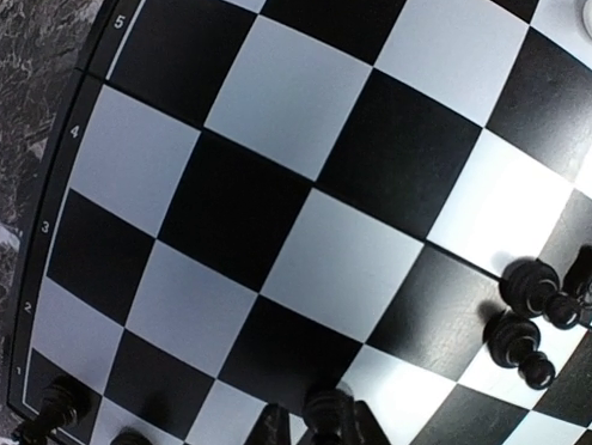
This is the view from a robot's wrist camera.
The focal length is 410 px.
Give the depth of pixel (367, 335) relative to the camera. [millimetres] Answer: about 107mm
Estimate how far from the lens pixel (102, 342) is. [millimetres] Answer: about 117mm
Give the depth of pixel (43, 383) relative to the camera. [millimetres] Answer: about 125mm
